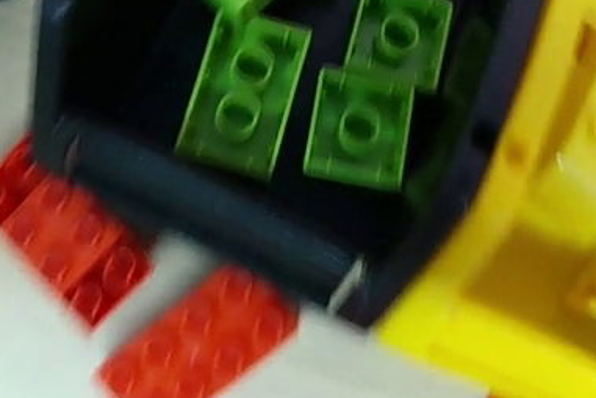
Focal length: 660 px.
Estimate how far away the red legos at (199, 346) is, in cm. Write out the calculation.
Physical span ≈ 3.1 cm
Edge pixels: (169, 308), (229, 385)
Apparent span = √((229 − 169)² + (385 − 308)²) = 98 px
Distance = focal length × physical span / apparent span = 660 × 3.1 / 98 = 20.9 cm
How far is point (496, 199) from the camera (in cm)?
14.5
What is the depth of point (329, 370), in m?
0.216
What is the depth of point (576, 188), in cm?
17.3
